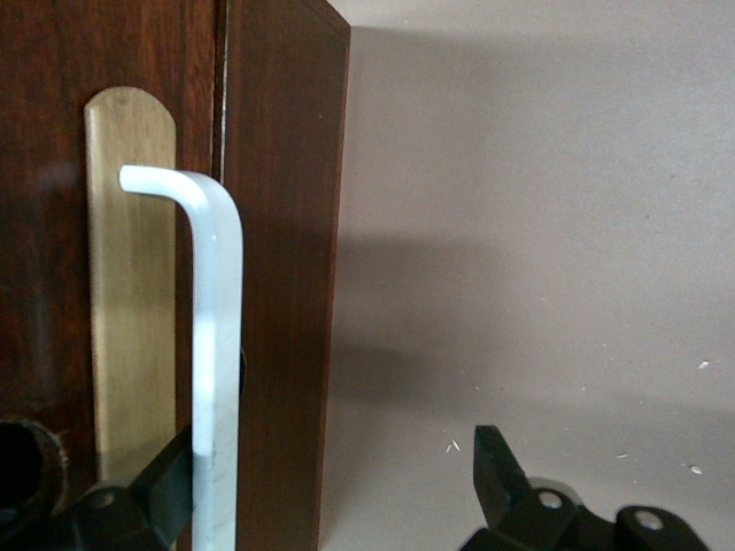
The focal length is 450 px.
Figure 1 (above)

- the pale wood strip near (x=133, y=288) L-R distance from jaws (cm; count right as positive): -5.9
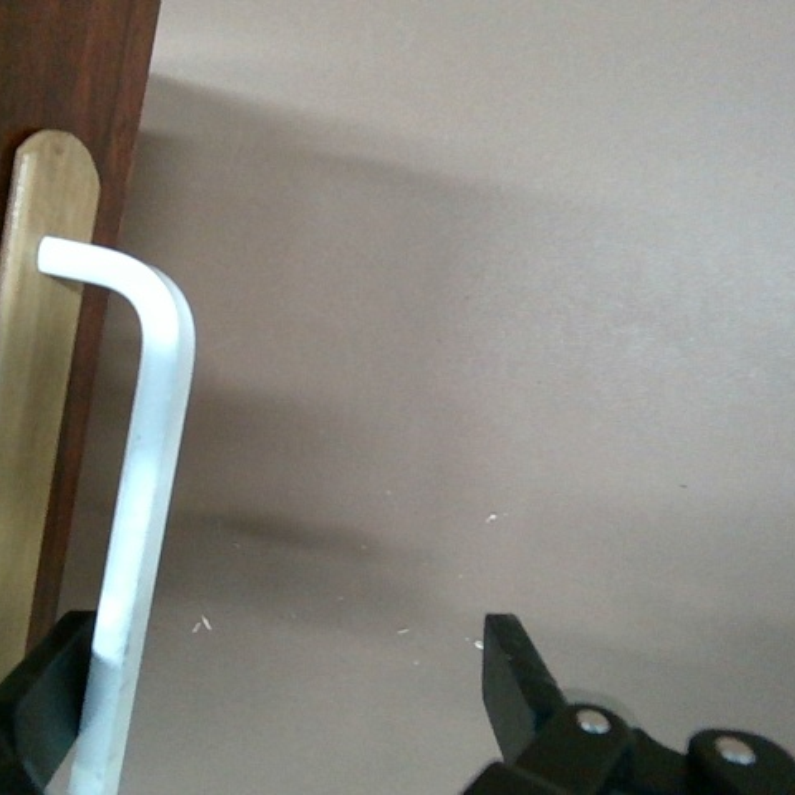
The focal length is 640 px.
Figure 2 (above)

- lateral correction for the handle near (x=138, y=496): left
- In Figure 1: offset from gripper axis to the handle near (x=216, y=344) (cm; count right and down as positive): -3.1, -4.9
